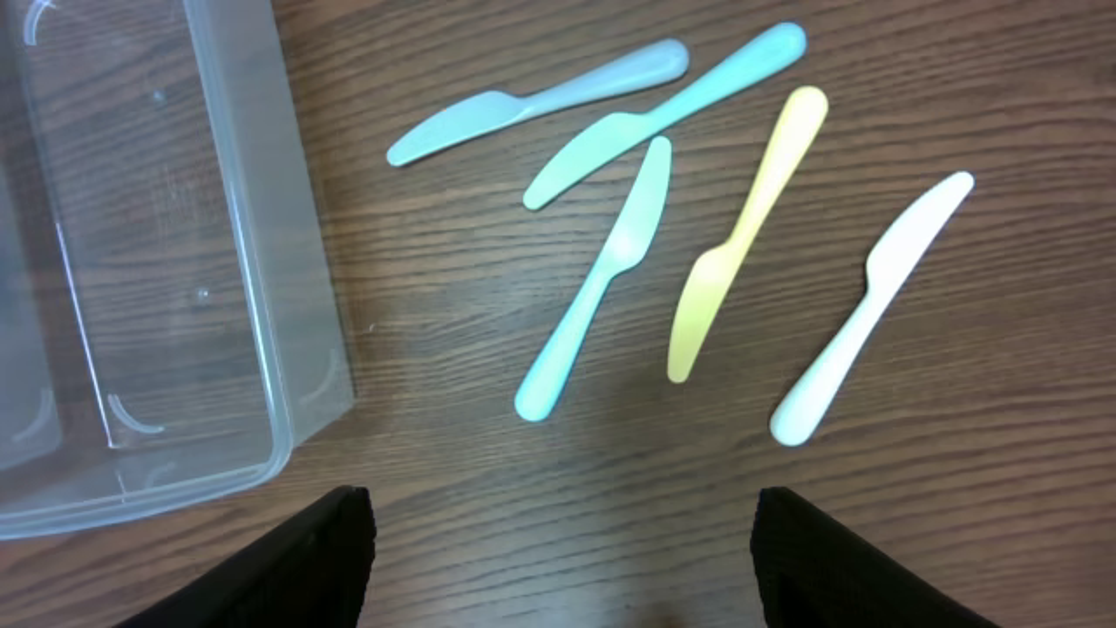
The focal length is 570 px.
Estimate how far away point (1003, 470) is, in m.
0.31
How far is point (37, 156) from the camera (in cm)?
34.2
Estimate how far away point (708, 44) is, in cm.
30.9
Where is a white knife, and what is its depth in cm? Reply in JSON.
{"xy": [900, 246], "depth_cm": 30.1}
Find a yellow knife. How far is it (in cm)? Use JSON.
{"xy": [719, 262], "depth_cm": 30.7}
